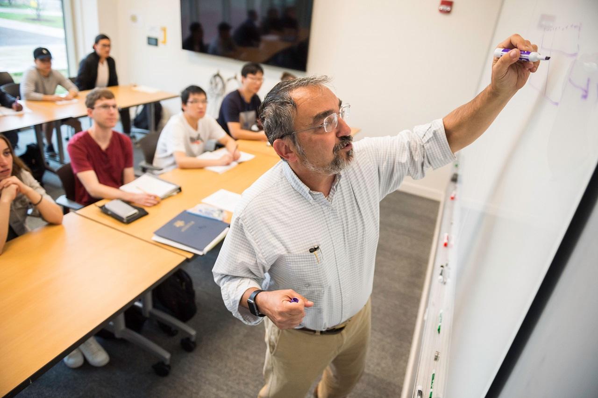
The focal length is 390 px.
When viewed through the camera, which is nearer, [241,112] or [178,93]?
[241,112]

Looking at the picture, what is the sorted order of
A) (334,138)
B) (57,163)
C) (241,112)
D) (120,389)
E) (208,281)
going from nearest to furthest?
1. (334,138)
2. (120,389)
3. (208,281)
4. (241,112)
5. (57,163)

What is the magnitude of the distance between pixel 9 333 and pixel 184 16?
499cm

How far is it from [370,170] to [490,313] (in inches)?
24.9

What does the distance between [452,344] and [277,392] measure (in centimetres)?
70

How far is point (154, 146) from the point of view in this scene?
3230 mm

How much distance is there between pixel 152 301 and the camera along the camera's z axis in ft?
8.30

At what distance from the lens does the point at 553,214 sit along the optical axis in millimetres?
665

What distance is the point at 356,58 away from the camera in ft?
15.2

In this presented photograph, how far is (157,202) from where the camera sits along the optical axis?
2.38 metres

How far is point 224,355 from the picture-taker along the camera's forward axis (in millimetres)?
2342

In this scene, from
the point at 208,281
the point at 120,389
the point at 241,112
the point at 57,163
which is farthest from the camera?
the point at 57,163

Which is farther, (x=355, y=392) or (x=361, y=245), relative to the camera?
(x=355, y=392)

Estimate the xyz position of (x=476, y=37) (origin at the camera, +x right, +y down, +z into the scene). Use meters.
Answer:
(1.87, -1.69, 4.06)

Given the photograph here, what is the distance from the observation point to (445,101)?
4.40 meters

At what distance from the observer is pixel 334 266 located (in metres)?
1.32

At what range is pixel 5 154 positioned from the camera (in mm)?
1947

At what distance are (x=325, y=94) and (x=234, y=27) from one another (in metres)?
4.44

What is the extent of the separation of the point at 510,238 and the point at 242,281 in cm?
78

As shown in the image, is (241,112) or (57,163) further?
(57,163)

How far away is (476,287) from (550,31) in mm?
758

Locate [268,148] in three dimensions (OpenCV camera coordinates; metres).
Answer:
(-0.28, -0.46, 3.52)

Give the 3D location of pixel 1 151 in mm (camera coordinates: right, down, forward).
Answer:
(-1479, -234, 1917)
